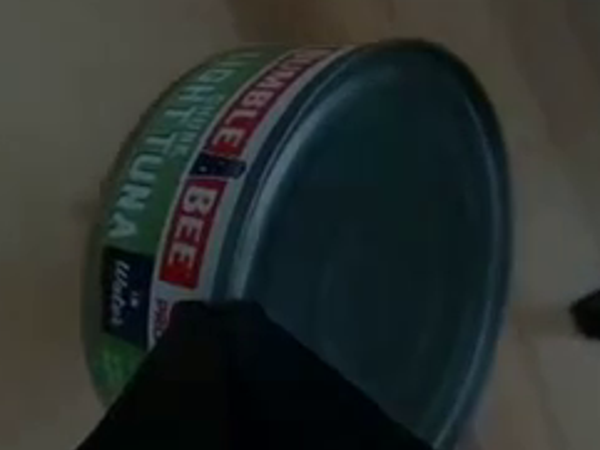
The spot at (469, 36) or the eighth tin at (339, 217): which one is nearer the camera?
The eighth tin at (339, 217)
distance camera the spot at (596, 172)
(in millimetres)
Roughly 277 mm
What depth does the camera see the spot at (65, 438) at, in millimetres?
Roughly 214 mm
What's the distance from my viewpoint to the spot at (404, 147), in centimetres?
Roughly 15.0 cm
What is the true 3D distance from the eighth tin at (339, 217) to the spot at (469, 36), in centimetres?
Roughly 14.1 cm
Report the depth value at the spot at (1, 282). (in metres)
Roughly 0.209 m
